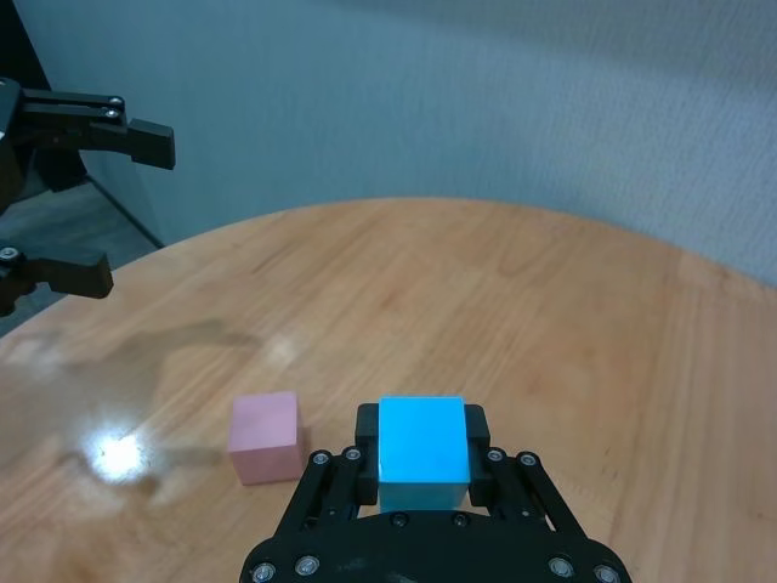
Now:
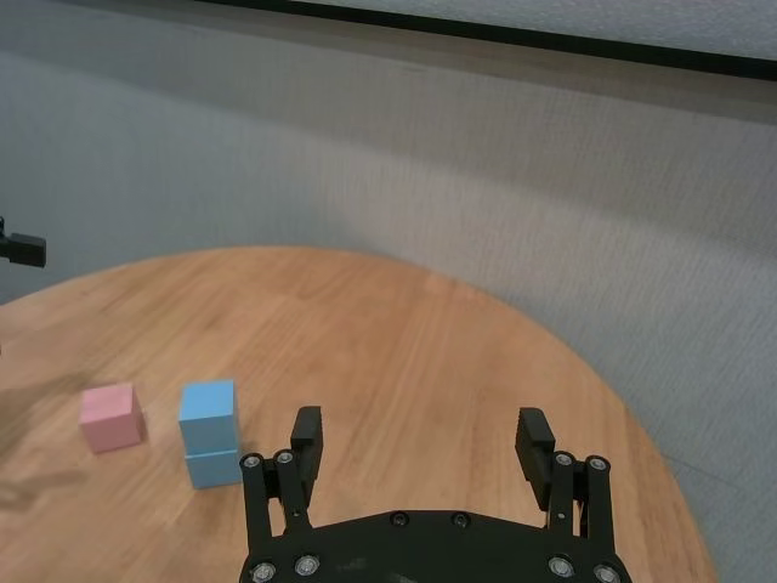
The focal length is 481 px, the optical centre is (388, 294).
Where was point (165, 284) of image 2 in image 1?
[328, 242]
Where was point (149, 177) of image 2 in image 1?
[306, 110]
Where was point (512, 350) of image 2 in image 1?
out of view
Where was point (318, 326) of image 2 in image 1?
[533, 320]
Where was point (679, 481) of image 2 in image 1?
out of view
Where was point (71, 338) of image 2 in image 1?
[220, 304]
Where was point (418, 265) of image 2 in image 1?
[661, 239]
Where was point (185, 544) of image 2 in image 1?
out of view
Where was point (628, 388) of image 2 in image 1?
out of view
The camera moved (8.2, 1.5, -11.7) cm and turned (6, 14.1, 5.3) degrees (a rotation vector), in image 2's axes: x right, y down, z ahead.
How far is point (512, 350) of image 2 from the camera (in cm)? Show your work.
Match in image 1: out of view, so can't triangulate
Depth: about 42.6 cm
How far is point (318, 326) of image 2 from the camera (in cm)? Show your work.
Match in image 1: (533, 320)
Lens distortion: small
With the camera's turn undone = (533, 320) rotated by (-6, -14.1, -5.3) degrees = (415, 361)
Parallax in x = 415 - 318 = 97 px
Pixels from centre = 415 - 388 = 27 px
Depth = (focal length * move right - pixels from centre * move ahead) / parallax = (481 * 8.2 - 27 * (-11.7)) / 97 = (3944.2 - (-315.9)) / 97 = 4260.1 / 97 = 43.9 cm
